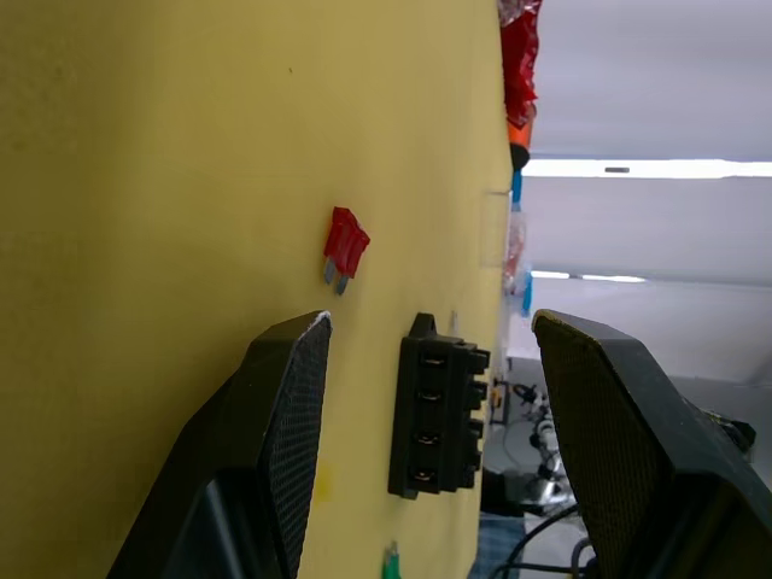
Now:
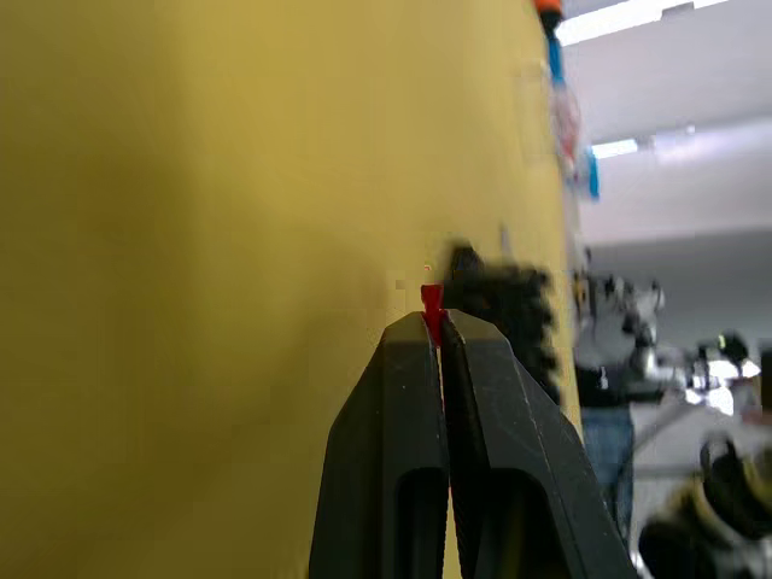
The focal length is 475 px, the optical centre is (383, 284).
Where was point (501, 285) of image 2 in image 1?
[455, 352]
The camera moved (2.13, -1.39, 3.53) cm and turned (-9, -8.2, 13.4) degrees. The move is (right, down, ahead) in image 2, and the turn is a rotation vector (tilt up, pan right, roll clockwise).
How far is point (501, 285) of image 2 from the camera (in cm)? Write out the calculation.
Match in image 1: (455, 352)
Lens distortion: small
Without the rotation = (455, 352) rotated by (9, 8.2, -13.4) degrees = (531, 251)
Parallax in y = 251 - 285 = -34 px
Pixels from centre = 251 - 284 = -33 px
Depth = (focal length * move down - pixels from centre * move ahead) / parallax = (475 * (-1.39) - (-33) * 3.53) / (-34) = (-660.25 - (-116.49)) / (-34) = -543.76 / (-34) = 16.0 cm
